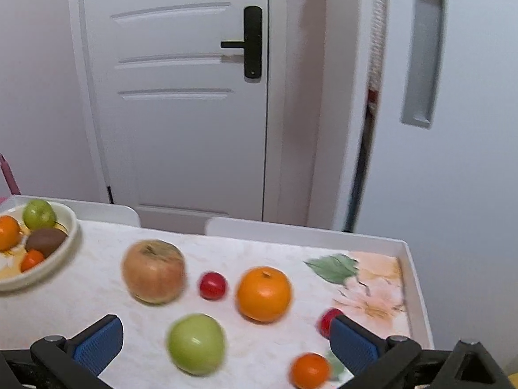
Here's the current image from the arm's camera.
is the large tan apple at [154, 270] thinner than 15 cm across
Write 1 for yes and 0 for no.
1
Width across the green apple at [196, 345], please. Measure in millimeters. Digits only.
54
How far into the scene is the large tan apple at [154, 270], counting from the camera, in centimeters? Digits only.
33.4
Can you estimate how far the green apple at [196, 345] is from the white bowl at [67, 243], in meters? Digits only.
0.245
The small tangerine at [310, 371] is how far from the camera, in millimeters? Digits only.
266
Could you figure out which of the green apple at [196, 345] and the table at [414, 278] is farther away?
table
